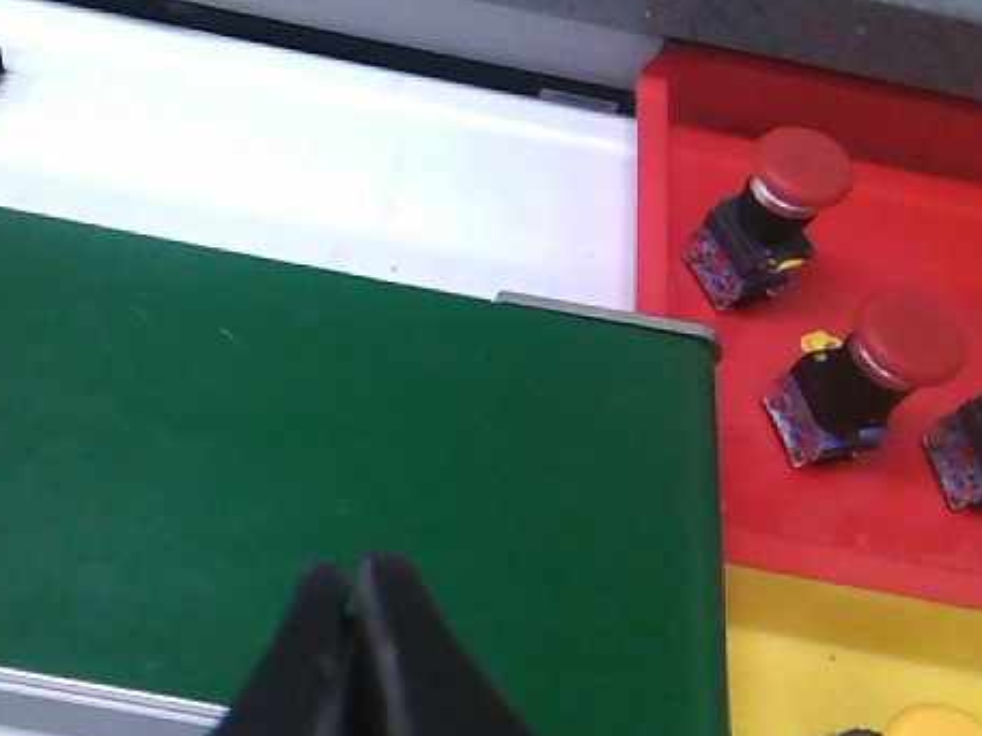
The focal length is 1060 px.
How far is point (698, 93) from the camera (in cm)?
48.7
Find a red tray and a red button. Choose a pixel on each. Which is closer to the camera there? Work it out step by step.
Red tray: at (940, 216), depth ≈ 49.4 cm
Red button: at (800, 164), depth ≈ 39.5 cm
Comparison: 39.5 < 49.4
Answer: red button
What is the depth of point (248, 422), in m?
0.326
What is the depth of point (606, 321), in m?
0.359
